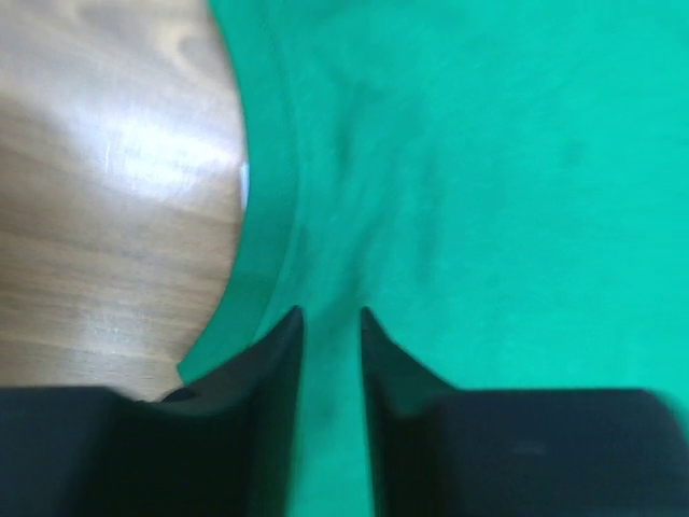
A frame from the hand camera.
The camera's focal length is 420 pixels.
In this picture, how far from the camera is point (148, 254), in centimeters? 17.7 cm
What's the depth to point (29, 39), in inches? 6.1 in
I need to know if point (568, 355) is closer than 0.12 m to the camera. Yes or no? no
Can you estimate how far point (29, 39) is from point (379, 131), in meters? 0.141 m
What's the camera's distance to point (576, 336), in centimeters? 25.1 cm
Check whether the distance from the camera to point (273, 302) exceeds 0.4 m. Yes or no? no
